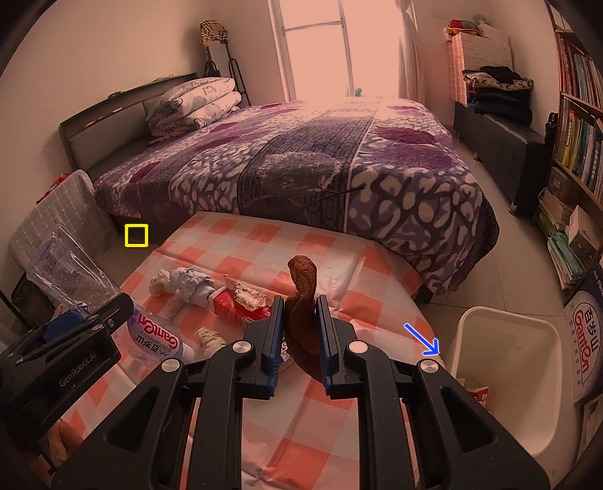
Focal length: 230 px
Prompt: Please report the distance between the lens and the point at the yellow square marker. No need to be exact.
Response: About 103 cm

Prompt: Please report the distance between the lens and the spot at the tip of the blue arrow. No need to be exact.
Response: About 25 cm

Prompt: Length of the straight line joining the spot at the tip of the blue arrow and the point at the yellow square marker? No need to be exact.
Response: About 134 cm

